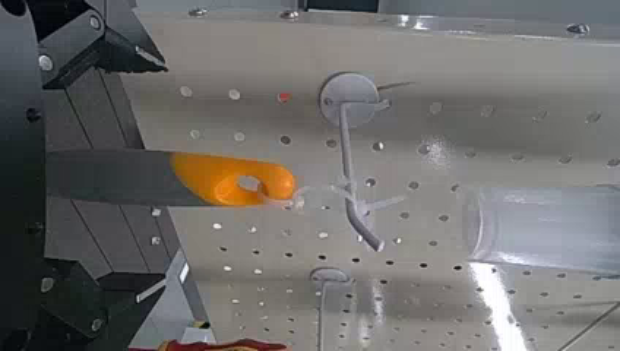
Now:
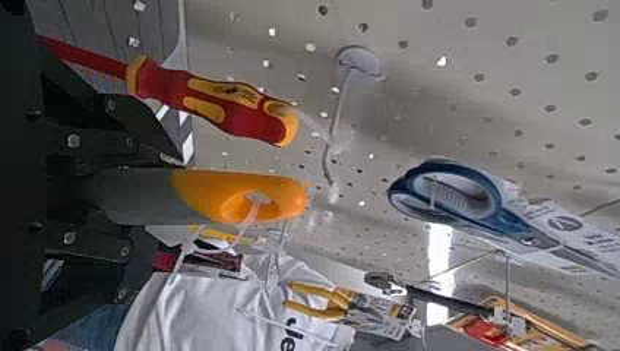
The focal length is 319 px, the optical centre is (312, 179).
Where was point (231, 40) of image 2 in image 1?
[229, 280]
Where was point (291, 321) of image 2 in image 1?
out of view
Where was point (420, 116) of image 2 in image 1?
[394, 295]
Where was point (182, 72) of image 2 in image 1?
[195, 346]
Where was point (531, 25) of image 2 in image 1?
[440, 234]
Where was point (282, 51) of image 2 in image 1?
[269, 280]
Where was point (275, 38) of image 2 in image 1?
[261, 274]
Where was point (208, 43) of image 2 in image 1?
[212, 285]
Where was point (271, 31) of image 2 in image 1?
[256, 271]
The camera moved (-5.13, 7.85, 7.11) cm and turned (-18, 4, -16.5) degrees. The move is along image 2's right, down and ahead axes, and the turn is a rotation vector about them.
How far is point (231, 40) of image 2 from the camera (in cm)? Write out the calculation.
Match in image 1: (229, 280)
Lens distortion: small
Corrected for the turn = (229, 280) rotated by (18, -4, 16.5) degrees = (197, 149)
Disparity in y = 149 - 40 = 109 px
Pixels from centre = 149 - 179 = -30 px
Depth = (focal length × move down - pixels from centre × move ahead) / disparity = (319 × 7.85 - (-30) × 7.11) / 109 = (2504.15 - (-213.3)) / 109 = 2717.45 / 109 = 24.9 cm
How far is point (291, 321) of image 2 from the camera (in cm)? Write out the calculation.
Match in image 1: out of view, so can't triangulate
Depth by eye ≈ 90.3 cm
